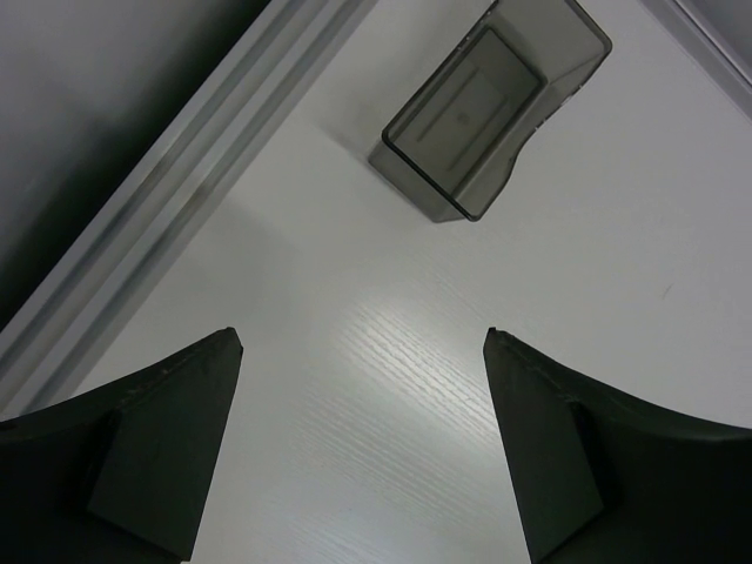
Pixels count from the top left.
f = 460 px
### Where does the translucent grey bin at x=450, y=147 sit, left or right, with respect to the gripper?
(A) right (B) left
(A)

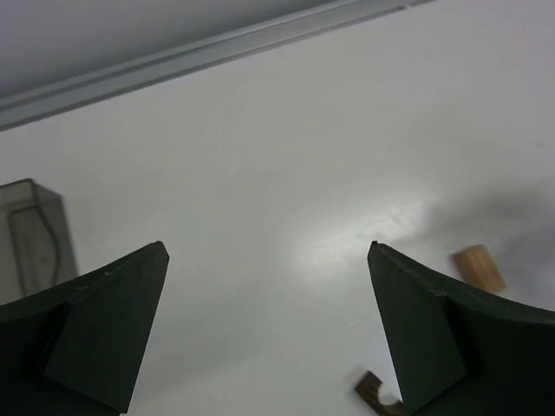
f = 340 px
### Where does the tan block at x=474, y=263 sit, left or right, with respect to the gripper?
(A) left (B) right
(B)

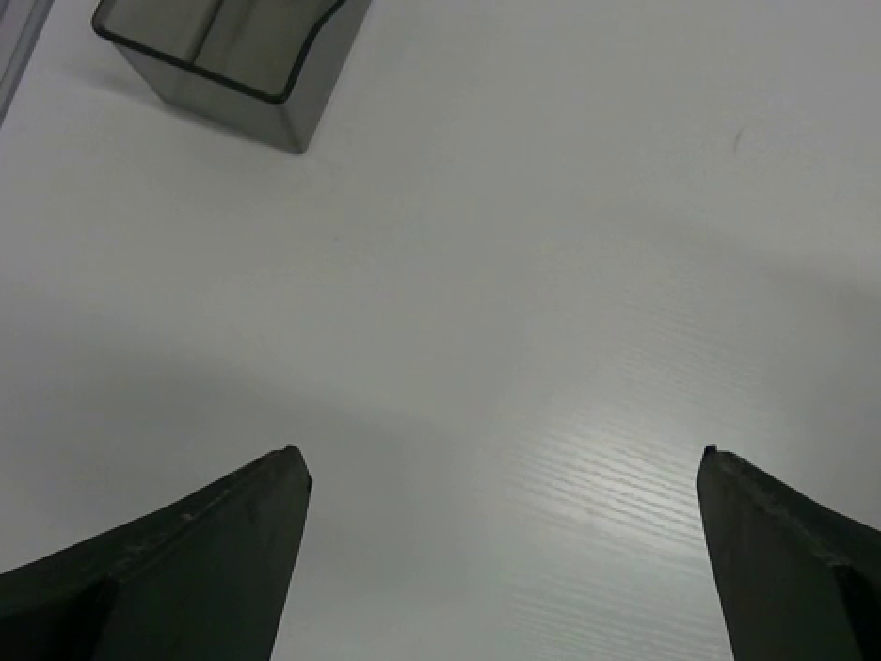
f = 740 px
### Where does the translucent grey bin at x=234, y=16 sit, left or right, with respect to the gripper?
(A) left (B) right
(A)

